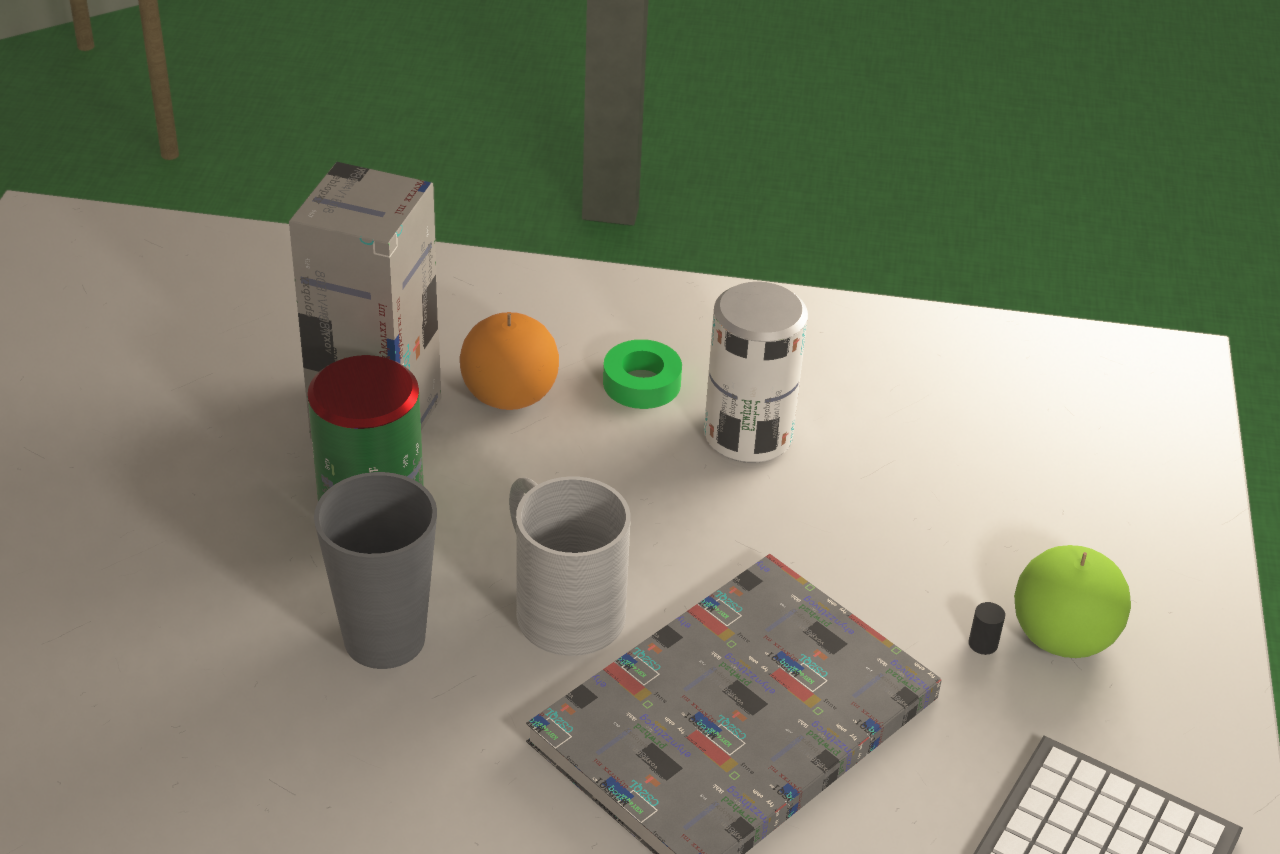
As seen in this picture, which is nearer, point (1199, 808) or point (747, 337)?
point (1199, 808)

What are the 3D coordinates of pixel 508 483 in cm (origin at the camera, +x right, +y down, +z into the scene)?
(-9.4, 4.1, 139.9)

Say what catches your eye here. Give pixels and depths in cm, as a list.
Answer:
- cup (380, 582): 119.8 cm
- can (754, 371): 136.3 cm

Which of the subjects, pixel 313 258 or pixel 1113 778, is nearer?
pixel 1113 778

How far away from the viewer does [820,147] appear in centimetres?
321.3

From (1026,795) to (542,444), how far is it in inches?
17.56

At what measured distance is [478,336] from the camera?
142.5 cm

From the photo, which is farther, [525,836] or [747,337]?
[747,337]

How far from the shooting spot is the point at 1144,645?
4.282ft

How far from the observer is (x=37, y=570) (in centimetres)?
131.8

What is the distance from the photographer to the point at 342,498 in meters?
1.23

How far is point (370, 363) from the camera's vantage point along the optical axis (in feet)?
4.34

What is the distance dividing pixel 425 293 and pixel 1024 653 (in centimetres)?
48.1

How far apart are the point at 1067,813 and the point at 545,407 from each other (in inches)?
19.73

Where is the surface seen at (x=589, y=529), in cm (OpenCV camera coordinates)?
(-3.4, 6.8, 129.7)

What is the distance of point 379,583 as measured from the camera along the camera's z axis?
1199 mm

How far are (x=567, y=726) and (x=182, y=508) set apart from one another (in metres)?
0.34

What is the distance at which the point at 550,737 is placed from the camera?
120.3 cm
